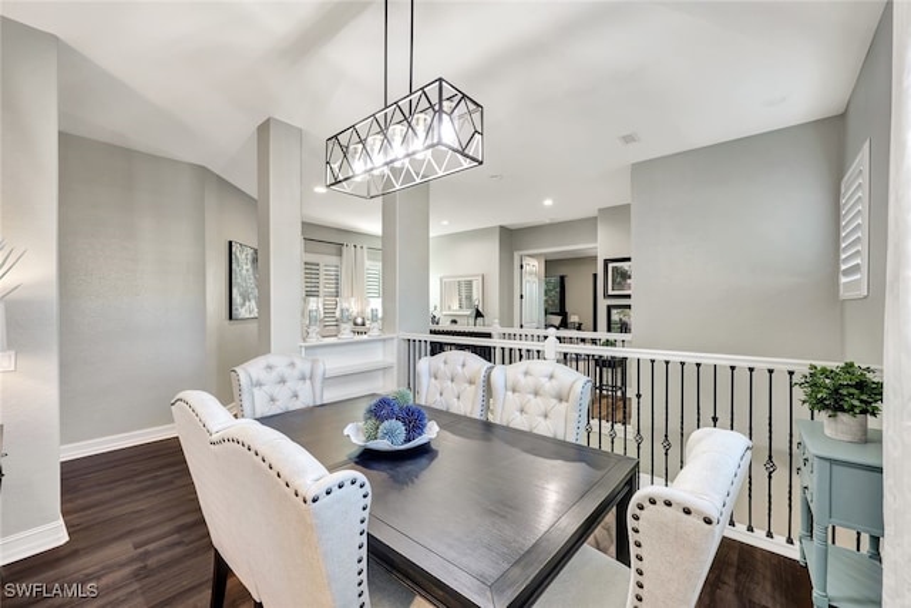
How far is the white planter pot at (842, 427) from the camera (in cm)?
155.3
